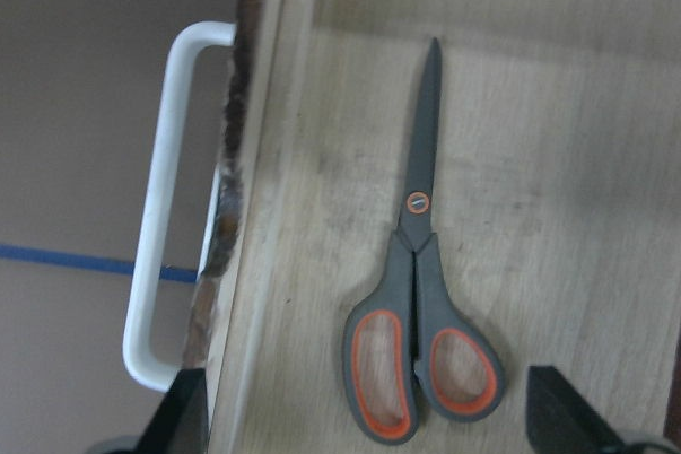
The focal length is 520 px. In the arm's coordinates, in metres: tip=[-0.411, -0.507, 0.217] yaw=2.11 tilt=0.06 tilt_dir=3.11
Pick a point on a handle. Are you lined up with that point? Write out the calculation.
Handle: at (153, 373)
Where the gripper would land: (340, 294)
Offset right in the picture ≈ -0.087 m
Offset up in the picture ≈ -0.027 m
Picture right, in the arm's axes = (cos(yaw), sin(yaw)) = (cos(2.11), sin(2.11)) = (-0.513, 0.858)
Picture up, in the arm's axes = (-sin(yaw), cos(yaw)) = (-0.858, -0.513)
Move = offset right × picture right + offset up × picture up = -0.087 × (-0.513, 0.858) + (-0.027) × (-0.858, -0.513) = (0.068, -0.061) m
Target = tip + move = (-0.411, -0.507) + (0.068, -0.061) = (-0.343, -0.568) m
Length of the move = √(0.068² + (-0.061)²) = 0.091 m
Lined up (within 0.02 m)? 0.091 ≥ 0.02, so no
